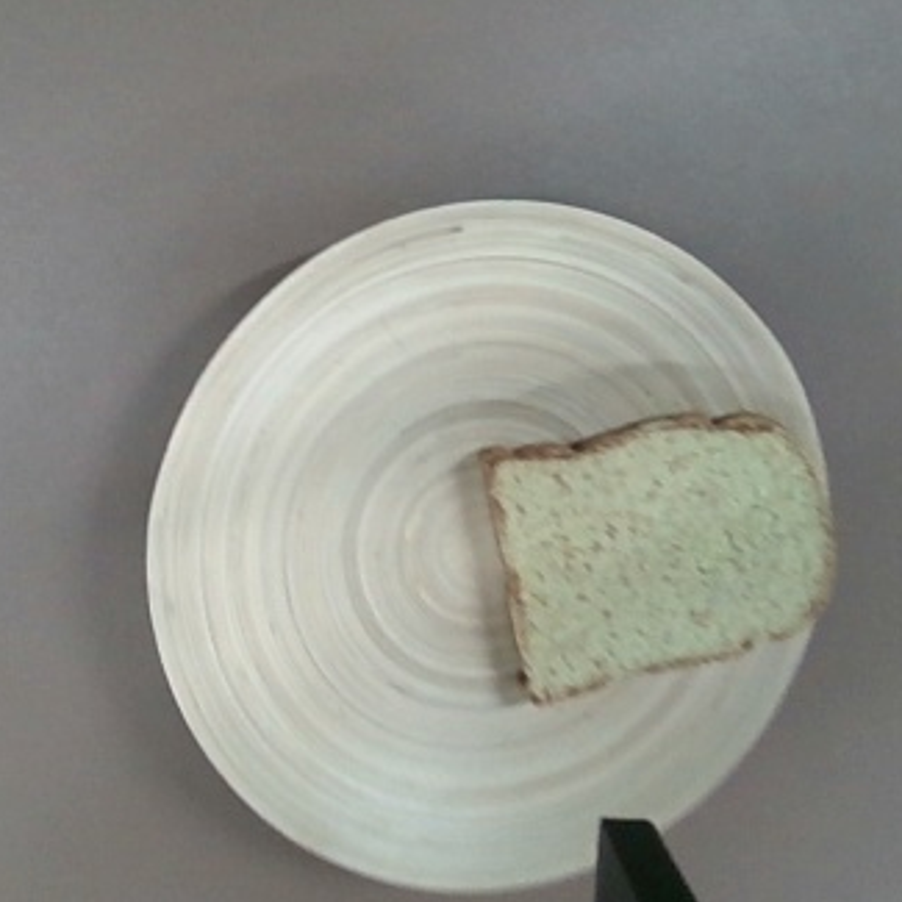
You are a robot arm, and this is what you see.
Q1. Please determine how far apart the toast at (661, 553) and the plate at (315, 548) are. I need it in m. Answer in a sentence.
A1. The distance of the toast at (661, 553) from the plate at (315, 548) is about 0.153 m.

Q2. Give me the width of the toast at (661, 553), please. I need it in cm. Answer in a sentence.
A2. The width across the toast at (661, 553) works out to 14.3 cm.

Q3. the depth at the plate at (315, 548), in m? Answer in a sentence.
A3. The plate at (315, 548) has a depth from the camera of 0.468 m.

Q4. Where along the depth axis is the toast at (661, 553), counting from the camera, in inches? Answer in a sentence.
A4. The distance from the camera to the toast at (661, 553) is 18.7 in.

